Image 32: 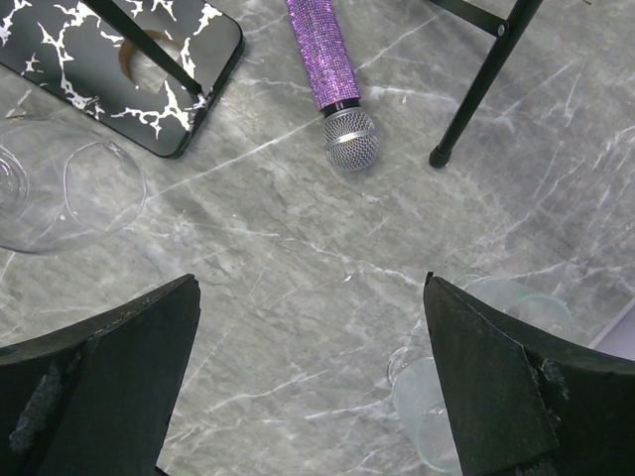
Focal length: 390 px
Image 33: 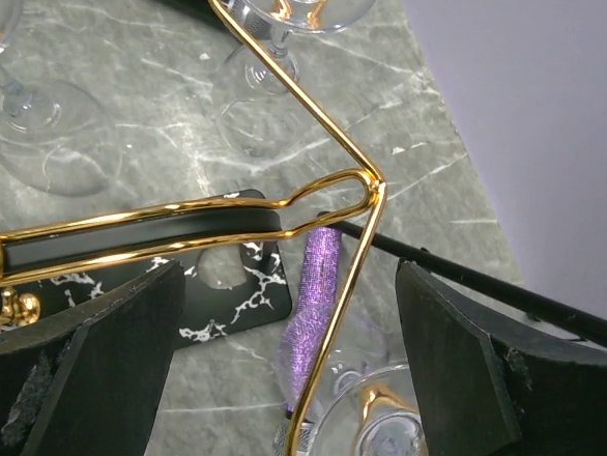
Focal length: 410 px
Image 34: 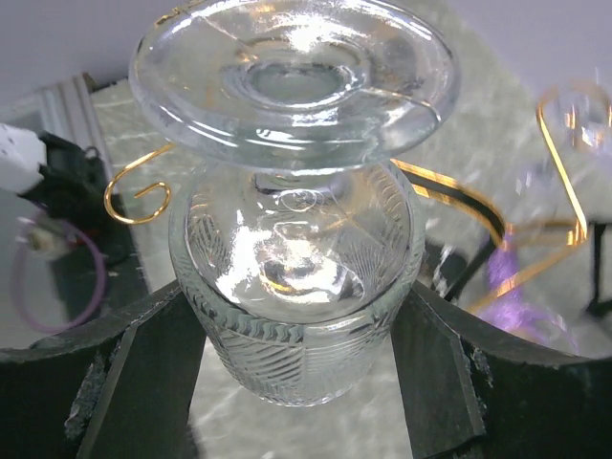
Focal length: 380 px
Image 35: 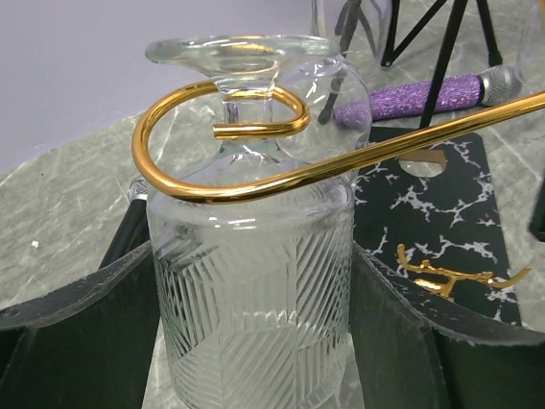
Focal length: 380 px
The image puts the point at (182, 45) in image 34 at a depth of 8.6 cm.
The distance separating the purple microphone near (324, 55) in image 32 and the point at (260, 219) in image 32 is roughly 16.2 cm.
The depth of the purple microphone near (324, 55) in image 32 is 34.0 cm.
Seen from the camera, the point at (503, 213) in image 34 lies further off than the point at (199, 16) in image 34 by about 48.1 cm.
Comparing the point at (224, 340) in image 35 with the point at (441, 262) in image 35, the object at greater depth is the point at (441, 262) in image 35.
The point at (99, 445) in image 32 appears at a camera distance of 8.4 cm.
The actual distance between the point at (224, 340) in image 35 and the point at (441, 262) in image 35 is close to 27.2 cm.
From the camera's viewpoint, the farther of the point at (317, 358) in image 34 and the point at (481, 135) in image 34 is the point at (481, 135) in image 34.
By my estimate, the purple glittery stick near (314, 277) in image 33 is 42.0 cm from the camera.
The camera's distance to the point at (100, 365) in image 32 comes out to 8.5 cm.
